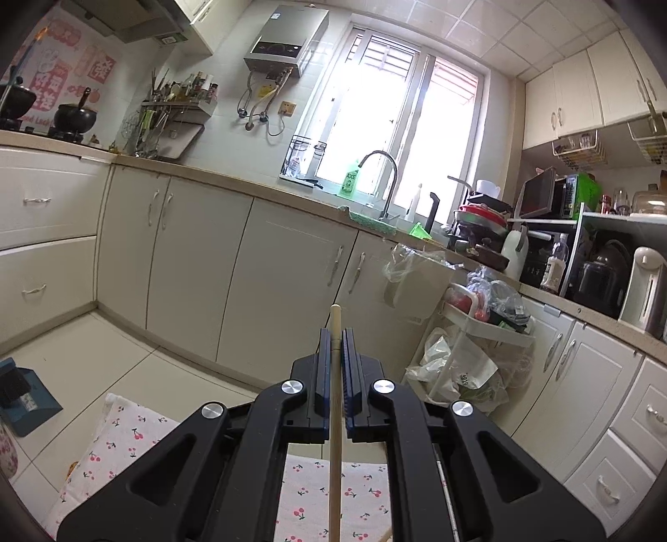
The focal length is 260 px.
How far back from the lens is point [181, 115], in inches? 44.4 in
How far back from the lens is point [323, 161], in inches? 56.7 in
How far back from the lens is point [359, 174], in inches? 53.3 in
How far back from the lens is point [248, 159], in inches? 51.5 in
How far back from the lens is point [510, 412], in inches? 27.3 in
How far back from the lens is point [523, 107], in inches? 45.9 in
